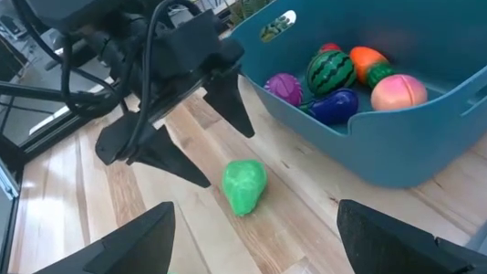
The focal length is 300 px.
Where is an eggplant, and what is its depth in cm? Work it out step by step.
Location: (336, 105)
Edge pixels: (328, 95), (341, 123)
Apparent span = √((341 - 328)² + (123 - 95)²) = 31 px
Actual span ≈ 3.7 cm
Distance from the camera = focal length · actual span / apparent span = 300 · 3.7 / 31 = 35.8 cm
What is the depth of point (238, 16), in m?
0.484
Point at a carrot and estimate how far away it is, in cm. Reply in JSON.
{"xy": [367, 59], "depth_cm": 36.6}
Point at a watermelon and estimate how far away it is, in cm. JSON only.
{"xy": [334, 71], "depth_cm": 36.1}
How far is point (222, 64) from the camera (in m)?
0.309
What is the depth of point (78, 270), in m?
0.059
